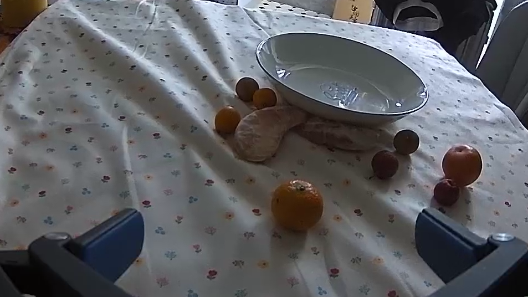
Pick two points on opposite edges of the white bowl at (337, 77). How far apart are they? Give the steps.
Physical size ~ 20.1 cm
Opposite edges: (259, 64), (428, 95)
Size in the image = sqrt((428 - 259)**2 + (95 - 64)**2) = 172 px
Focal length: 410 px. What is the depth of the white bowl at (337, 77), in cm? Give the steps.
Distance from the camera = focal length * physical size / size in the image = 410 * 20.1 / 172 = 47.9 cm
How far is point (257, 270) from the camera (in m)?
0.272
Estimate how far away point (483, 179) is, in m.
0.405
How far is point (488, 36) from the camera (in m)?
1.397
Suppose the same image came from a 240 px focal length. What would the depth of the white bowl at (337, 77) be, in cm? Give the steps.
Distance from the camera = focal length * physical size / size in the image = 240 * 20.1 / 172 = 28.0 cm
